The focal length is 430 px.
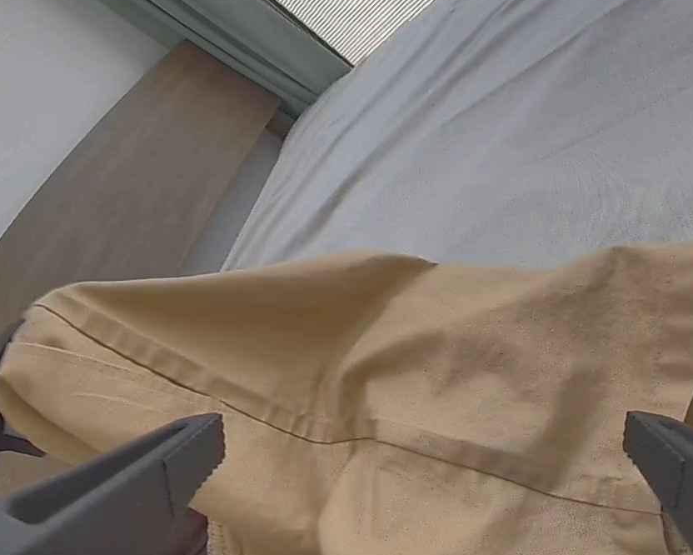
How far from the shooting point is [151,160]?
3.619 feet

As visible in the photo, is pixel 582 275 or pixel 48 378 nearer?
pixel 582 275

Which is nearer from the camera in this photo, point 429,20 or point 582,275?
point 582,275

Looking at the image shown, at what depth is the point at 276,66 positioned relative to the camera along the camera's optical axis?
1246 millimetres

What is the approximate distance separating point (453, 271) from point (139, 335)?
0.21m

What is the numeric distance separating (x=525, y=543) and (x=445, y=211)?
0.29 metres

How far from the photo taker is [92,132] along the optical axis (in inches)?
40.61

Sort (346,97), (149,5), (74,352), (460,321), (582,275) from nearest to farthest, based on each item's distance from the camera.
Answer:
(582,275), (460,321), (74,352), (346,97), (149,5)

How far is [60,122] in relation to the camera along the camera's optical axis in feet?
3.40

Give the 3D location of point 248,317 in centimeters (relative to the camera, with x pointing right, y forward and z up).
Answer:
(-6.6, 29.6, -2.8)

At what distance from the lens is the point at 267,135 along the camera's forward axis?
1352 mm

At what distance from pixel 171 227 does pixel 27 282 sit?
14.62 inches

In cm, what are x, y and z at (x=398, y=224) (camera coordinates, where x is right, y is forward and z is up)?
(5.3, 43.8, 5.4)

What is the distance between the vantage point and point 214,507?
0.708 ft

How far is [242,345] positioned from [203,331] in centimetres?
2.7

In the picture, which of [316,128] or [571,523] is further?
[316,128]

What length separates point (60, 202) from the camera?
950 mm

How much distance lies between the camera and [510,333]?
193 millimetres

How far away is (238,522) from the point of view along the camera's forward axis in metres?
0.21

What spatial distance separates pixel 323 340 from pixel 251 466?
3.92 inches

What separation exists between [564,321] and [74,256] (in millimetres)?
1055

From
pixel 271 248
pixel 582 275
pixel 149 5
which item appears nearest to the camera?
pixel 582 275

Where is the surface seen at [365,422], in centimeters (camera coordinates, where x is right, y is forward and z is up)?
(0.9, 23.0, -7.7)
